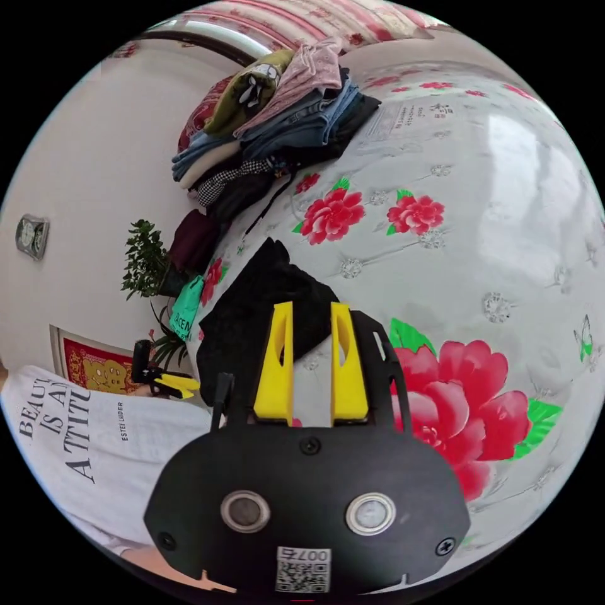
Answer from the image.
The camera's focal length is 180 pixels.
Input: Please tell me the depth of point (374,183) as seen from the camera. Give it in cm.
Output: Close to 29.0 cm.
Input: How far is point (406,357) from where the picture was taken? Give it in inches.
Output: The depth is 7.3 in.
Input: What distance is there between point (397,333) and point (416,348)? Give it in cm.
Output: Around 3.0 cm.
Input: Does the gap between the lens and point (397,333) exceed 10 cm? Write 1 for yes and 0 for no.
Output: 1
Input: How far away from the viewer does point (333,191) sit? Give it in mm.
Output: 361 mm, roughly.
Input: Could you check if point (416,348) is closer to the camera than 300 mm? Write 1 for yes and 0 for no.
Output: 1
